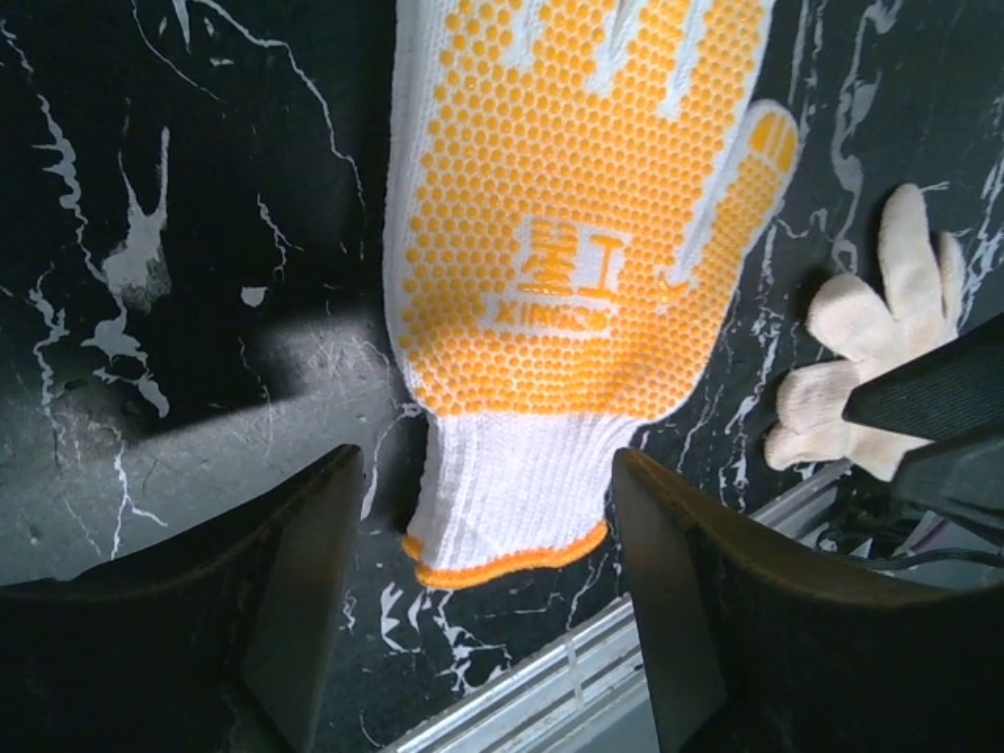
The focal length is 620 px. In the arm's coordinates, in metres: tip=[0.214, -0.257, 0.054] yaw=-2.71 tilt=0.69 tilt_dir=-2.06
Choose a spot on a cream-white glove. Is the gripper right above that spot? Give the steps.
Cream-white glove: at (876, 336)
Where the gripper would land: (440, 418)
Error right in the picture ≈ 0.240 m
Error up in the picture ≈ -0.031 m, ignoring height (the point only appears above the landing spot because of the viewpoint)
Picture right, in the arm's axes = (cos(yaw), sin(yaw)) = (cos(-2.71), sin(-2.71)) = (-0.908, -0.418)
Picture up, in the arm's axes = (-sin(yaw), cos(yaw)) = (0.418, -0.908)
Move = error right × picture right + error up × picture up = 0.240 × (-0.908, -0.418) + (-0.031) × (0.418, -0.908) = (-0.231, -0.072) m
Target = tip + move = (0.214, -0.257) + (-0.231, -0.072) = (-0.017, -0.329) m
Distance to move = √((-0.231)² + (-0.072)²) = 0.242 m
Lined up (within 0.02 m)? 0.242 ≥ 0.02, so no
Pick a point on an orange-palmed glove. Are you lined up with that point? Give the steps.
Orange-palmed glove: at (587, 181)
Where the gripper would land: (440, 418)
Error right in the picture ≈ 0.048 m
Error up in the picture ≈ 0.057 m
Picture right, in the arm's axes = (cos(yaw), sin(yaw)) = (cos(-2.71), sin(-2.71)) = (-0.908, -0.418)
Picture up, in the arm's axes = (-sin(yaw), cos(yaw)) = (0.418, -0.908)
Move = error right × picture right + error up × picture up = 0.048 × (-0.908, -0.418) + 0.057 × (0.418, -0.908) = (-0.020, -0.072) m
Target = tip + move = (0.214, -0.257) + (-0.020, -0.072) = (0.194, -0.329) m
Distance to move = √((-0.020)² + (-0.072)²) = 0.075 m
Lined up (within 0.02 m)? 0.075 ≥ 0.02, so no
